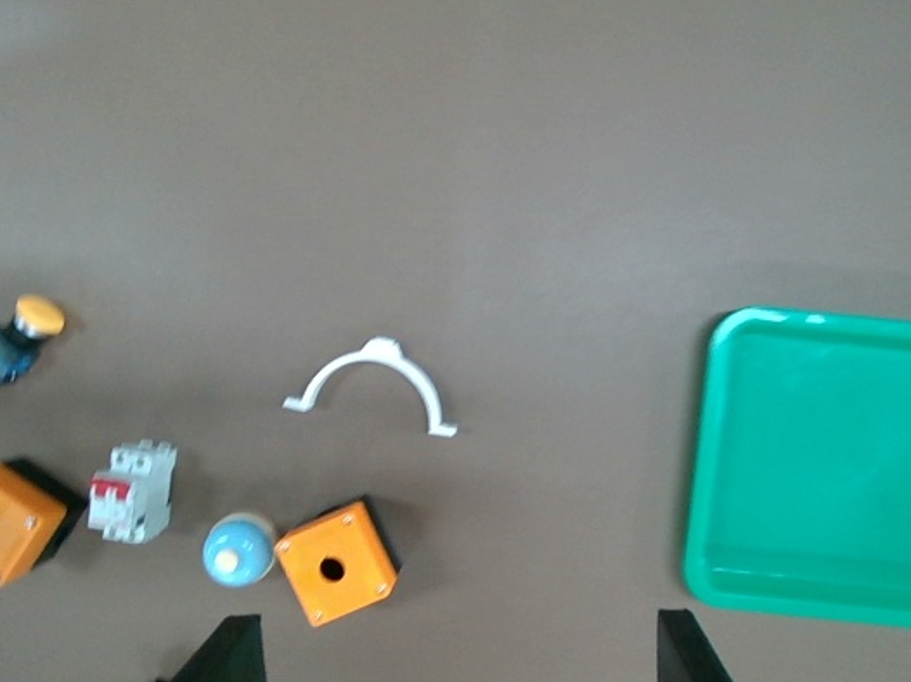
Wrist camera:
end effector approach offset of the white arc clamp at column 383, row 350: 42.7 cm
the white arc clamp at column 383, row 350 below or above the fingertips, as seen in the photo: above
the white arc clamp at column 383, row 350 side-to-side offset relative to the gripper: left by 9.0 cm
